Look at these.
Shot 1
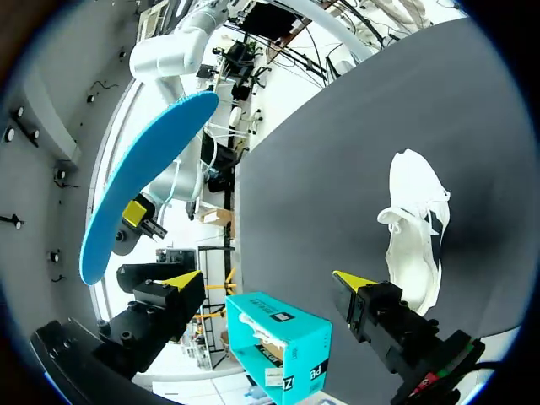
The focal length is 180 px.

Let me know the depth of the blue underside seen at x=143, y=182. 0.5 ft
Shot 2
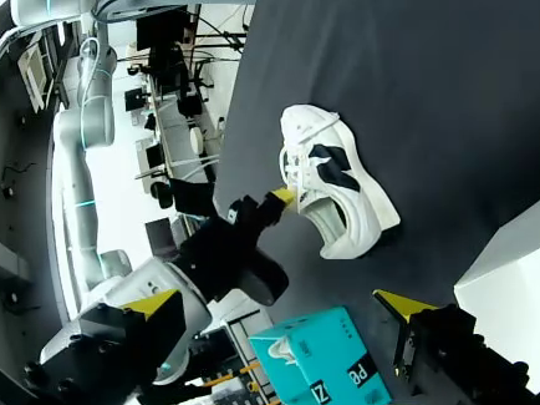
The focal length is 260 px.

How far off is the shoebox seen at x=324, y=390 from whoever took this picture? 1.4 ft
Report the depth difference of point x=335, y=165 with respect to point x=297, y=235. -0.9 ft
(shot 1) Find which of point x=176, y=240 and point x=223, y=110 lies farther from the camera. Point x=223, y=110
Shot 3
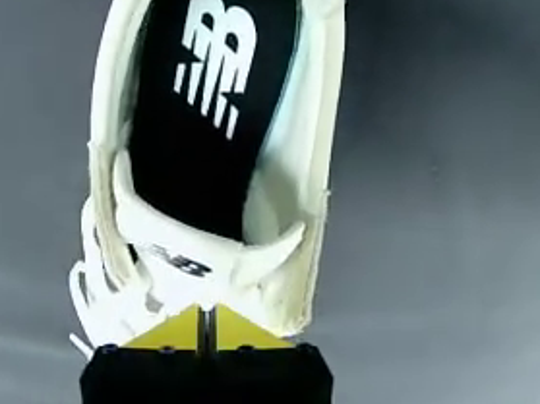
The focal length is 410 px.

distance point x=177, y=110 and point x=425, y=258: 0.7 ft
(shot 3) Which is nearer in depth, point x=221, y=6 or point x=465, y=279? Point x=221, y=6
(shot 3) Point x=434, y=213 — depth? 0.8 ft
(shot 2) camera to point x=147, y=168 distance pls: 11.6 ft
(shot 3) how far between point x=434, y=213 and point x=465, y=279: 0.3 ft
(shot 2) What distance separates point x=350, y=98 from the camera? 1.2 ft
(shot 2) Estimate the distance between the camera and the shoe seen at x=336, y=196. 1.2 ft
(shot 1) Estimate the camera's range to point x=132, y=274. 5.0 ft
